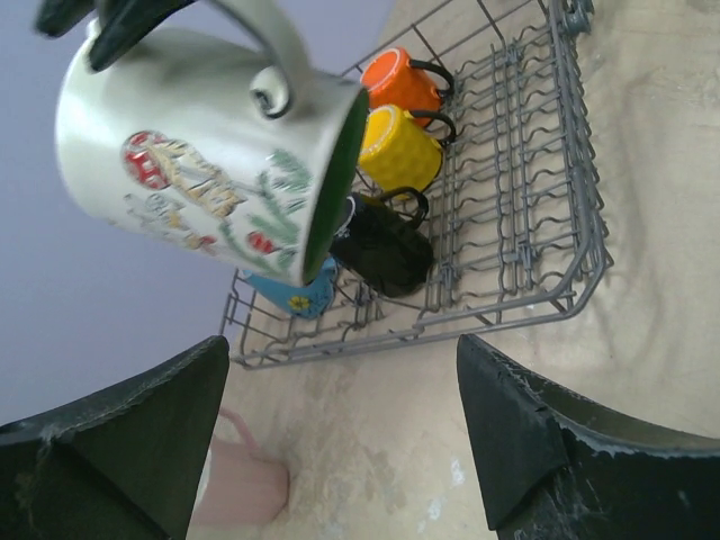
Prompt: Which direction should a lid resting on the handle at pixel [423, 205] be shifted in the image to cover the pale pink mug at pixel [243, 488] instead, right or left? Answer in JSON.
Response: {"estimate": "left"}

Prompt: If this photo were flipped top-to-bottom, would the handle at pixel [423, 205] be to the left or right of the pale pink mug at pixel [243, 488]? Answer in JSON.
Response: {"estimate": "right"}

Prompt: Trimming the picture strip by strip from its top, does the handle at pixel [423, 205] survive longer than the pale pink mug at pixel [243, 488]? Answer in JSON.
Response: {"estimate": "no"}

